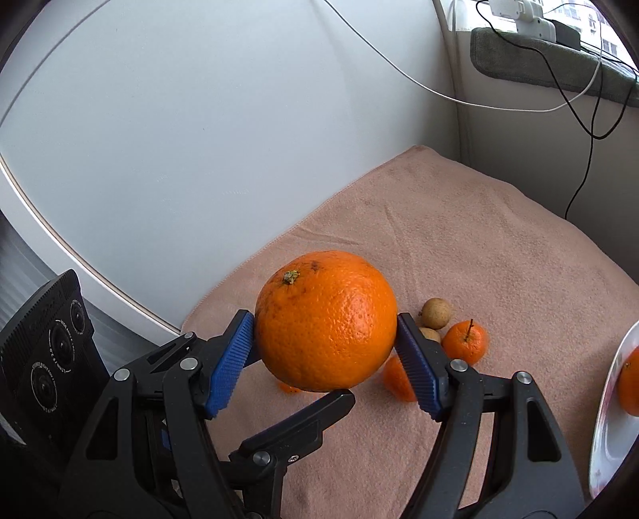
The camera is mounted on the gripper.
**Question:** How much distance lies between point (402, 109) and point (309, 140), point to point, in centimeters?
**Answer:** 16.4 centimeters

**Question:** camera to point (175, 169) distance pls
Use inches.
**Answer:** 8.2 inches

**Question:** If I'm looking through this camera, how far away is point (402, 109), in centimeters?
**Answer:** 31.1 centimeters

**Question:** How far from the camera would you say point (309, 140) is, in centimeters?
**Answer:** 27.3 centimeters

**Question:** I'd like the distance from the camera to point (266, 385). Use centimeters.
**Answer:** 20.7 centimeters

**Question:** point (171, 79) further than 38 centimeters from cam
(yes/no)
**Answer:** No

